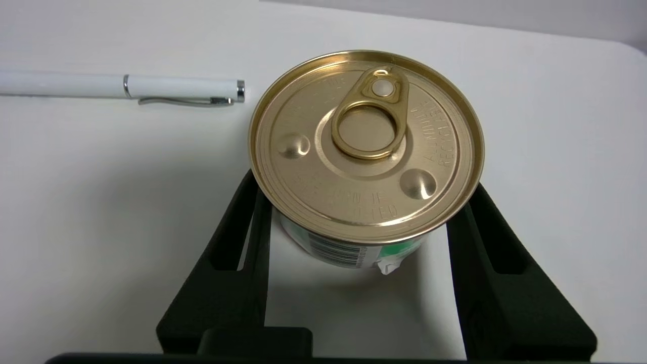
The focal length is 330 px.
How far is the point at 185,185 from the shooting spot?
0.134m

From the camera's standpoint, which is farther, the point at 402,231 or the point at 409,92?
the point at 409,92

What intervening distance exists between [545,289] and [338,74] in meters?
0.094

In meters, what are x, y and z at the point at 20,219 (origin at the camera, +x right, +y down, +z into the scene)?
(-0.108, 0.012, 0.116)

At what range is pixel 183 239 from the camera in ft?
0.408

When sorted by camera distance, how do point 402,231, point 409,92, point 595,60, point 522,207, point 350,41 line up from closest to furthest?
1. point 402,231
2. point 409,92
3. point 522,207
4. point 350,41
5. point 595,60

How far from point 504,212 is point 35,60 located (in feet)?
0.752

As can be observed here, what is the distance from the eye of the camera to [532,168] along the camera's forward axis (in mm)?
178

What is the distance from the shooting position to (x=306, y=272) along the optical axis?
5.05 inches

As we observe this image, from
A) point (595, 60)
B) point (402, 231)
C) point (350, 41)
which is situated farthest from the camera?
point (595, 60)

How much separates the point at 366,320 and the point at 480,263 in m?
0.052

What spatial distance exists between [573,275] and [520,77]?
5.11 inches

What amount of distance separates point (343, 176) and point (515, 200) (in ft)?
0.361

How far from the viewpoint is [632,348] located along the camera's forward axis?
0.463 feet

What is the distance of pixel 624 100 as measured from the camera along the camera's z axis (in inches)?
8.92

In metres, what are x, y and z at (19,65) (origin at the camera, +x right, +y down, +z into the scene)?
(-0.135, -0.053, 0.144)

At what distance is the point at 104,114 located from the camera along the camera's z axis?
5.57 inches

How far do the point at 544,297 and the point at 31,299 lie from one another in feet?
0.498

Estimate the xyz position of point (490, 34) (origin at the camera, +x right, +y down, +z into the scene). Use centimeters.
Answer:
(11.6, -10.7, 23.0)

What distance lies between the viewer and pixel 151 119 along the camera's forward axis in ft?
0.476

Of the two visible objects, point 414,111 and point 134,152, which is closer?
point 414,111

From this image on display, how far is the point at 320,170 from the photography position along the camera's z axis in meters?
0.105
